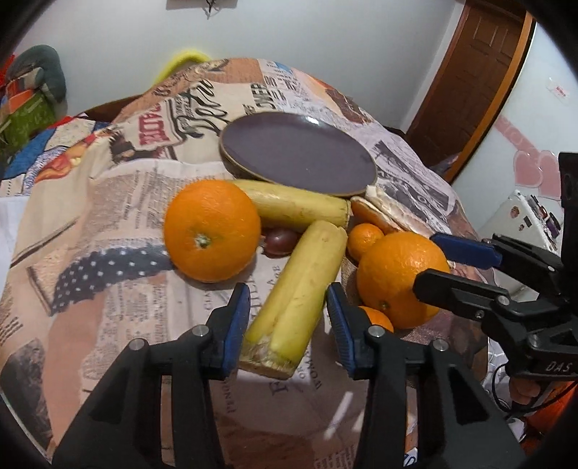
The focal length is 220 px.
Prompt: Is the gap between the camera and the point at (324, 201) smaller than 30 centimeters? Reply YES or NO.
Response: YES

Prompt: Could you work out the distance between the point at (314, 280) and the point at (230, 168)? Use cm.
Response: 14.8

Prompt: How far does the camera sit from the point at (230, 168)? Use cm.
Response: 21.2

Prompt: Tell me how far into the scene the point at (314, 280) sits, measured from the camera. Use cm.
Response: 12.3

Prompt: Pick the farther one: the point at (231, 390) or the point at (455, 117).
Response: point at (455, 117)

